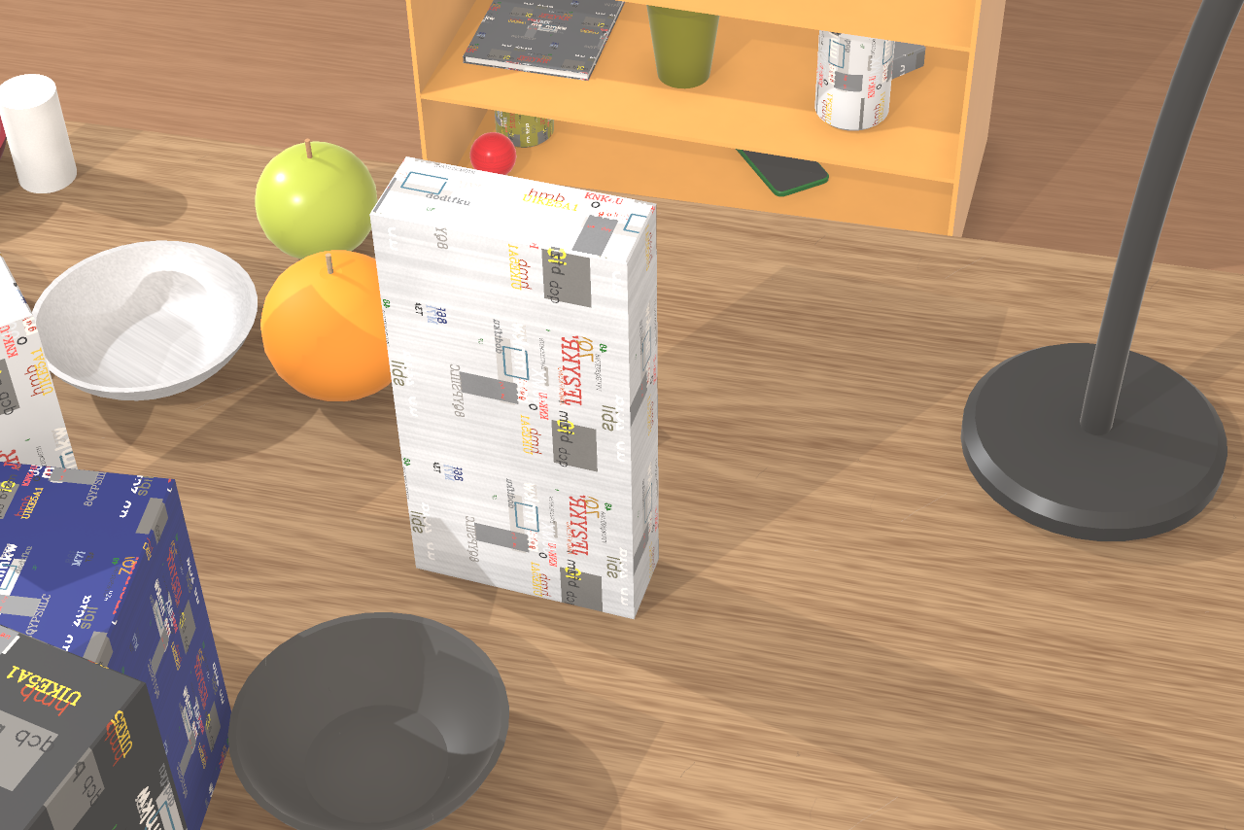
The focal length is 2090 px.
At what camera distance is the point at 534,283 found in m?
0.76

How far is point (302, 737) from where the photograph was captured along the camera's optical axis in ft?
2.71

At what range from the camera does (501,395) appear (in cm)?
80.2

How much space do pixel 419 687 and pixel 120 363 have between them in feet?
0.82

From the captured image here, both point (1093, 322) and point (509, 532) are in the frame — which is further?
point (1093, 322)

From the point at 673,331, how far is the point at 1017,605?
0.22 m

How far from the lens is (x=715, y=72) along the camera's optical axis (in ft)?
7.72

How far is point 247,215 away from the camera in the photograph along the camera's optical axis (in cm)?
106.7

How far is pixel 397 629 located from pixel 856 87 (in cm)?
149.3

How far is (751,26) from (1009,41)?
1.443 feet

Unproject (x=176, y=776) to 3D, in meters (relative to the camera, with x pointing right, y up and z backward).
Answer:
(-0.163, -0.132, -0.766)

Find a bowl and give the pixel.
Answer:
(145, 319)

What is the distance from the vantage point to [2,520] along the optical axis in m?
0.72

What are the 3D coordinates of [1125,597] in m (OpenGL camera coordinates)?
(0.211, -0.076, -0.877)

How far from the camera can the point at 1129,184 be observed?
2.47 meters

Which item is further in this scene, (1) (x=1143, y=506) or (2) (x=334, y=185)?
(2) (x=334, y=185)

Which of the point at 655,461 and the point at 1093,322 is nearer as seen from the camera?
the point at 655,461

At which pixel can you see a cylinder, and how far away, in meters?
(37, 133), 1.056 meters

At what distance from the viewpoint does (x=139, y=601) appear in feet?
2.33
